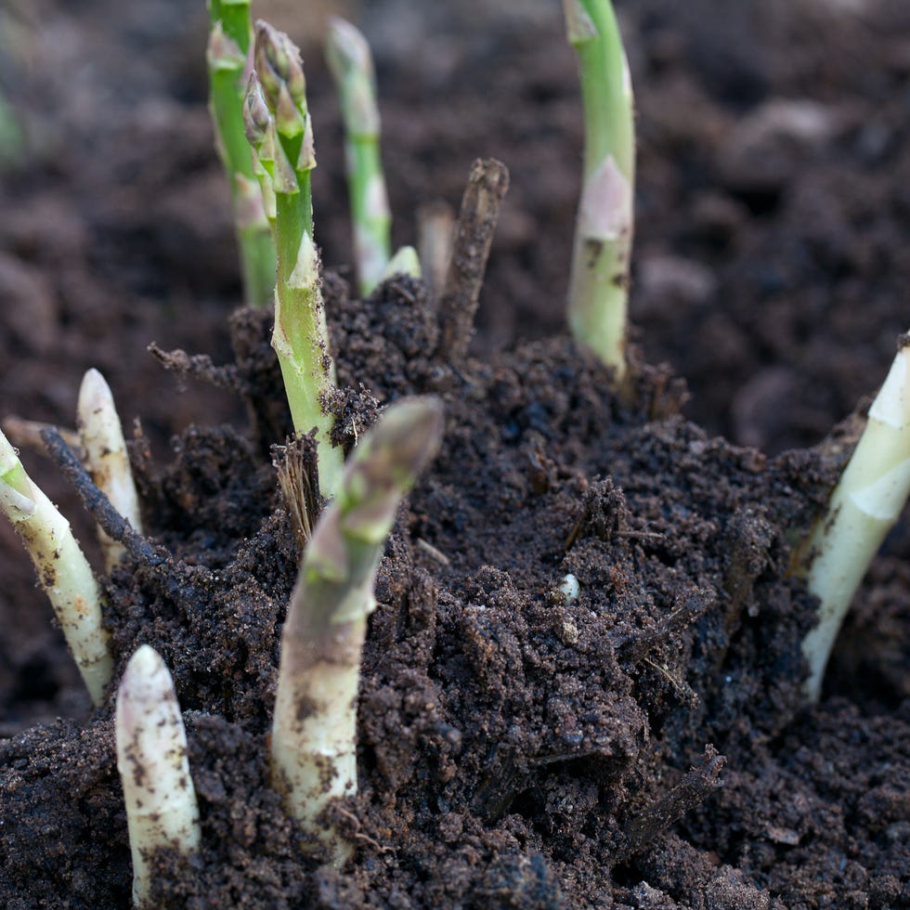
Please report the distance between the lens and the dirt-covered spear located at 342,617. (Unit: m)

0.313 m.

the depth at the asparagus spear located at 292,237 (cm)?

36.2 cm.

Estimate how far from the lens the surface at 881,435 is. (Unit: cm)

40.9 cm.

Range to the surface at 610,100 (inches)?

18.1 in.

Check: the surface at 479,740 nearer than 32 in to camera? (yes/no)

Yes.

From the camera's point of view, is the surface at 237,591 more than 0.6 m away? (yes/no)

No.

